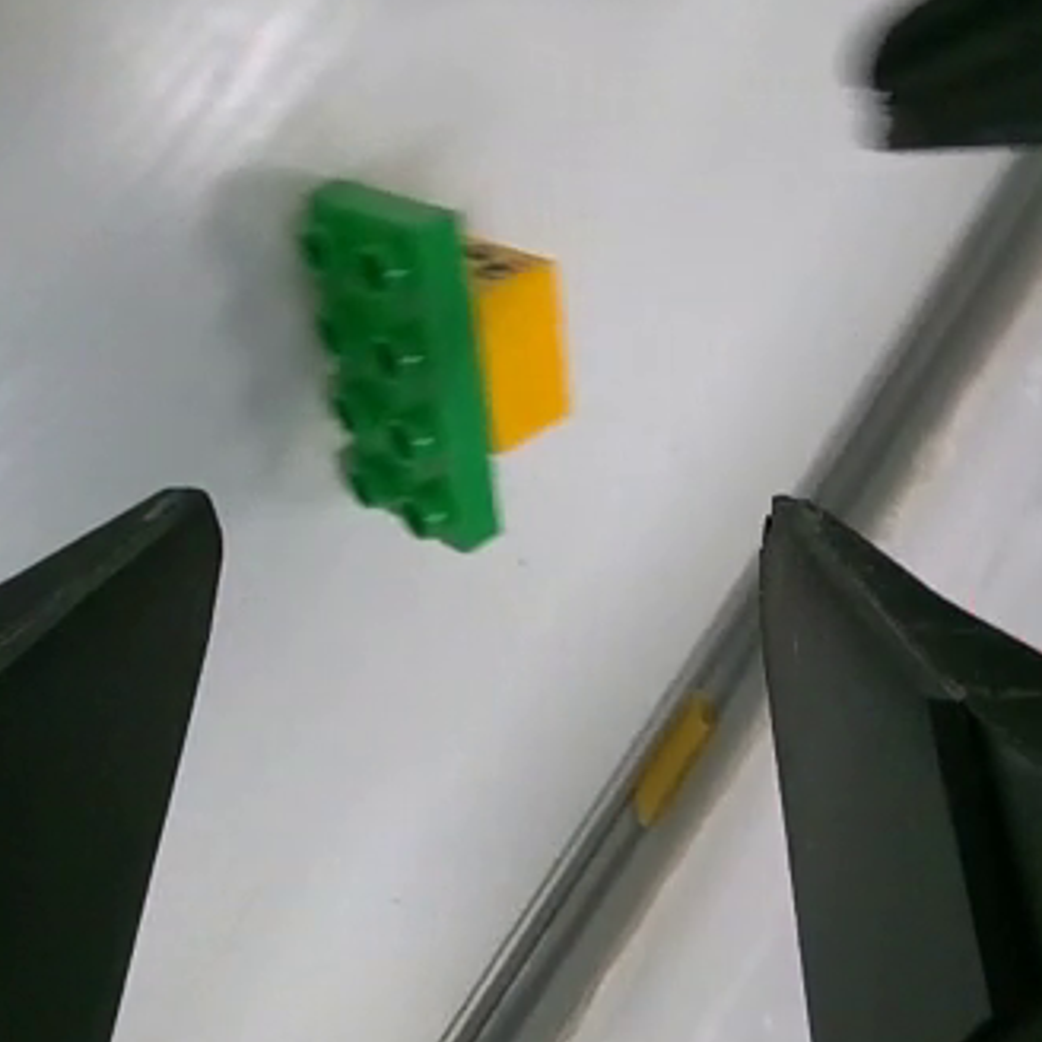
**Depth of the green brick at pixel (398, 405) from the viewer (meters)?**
The camera is 0.221 meters from the green brick at pixel (398, 405).

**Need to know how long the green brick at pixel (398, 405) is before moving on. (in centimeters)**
I'd guess 6.3 centimeters.

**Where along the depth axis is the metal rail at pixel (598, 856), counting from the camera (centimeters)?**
The metal rail at pixel (598, 856) sits about 34.9 centimeters away.

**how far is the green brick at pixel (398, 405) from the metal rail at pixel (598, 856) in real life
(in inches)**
Straight line: 7.4 inches.

